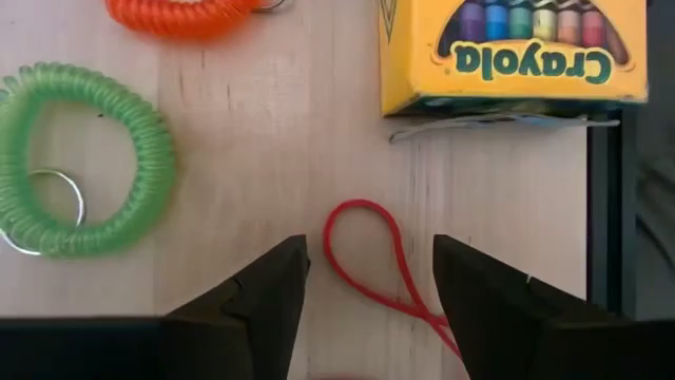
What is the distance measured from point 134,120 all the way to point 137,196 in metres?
0.02

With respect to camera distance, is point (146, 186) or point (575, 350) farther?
point (146, 186)

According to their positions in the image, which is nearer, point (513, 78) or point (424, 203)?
point (513, 78)

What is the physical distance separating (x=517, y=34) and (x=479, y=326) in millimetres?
76

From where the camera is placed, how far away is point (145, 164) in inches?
3.78

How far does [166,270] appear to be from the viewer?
100mm

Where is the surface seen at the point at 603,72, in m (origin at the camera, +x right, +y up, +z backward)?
(0.074, 0.034, -0.095)

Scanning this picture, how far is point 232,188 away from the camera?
0.338 ft

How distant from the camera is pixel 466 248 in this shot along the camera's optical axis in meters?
0.09

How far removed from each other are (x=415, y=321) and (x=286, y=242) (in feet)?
0.17

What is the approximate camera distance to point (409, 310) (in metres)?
0.11

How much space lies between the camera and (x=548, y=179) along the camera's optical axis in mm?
120

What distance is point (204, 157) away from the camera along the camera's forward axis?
102mm

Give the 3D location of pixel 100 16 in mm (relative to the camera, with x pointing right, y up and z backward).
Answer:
(-69, 51, -97)

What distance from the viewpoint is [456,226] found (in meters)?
0.12

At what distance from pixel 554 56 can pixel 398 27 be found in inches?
1.72

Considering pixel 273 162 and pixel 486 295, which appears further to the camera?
pixel 273 162
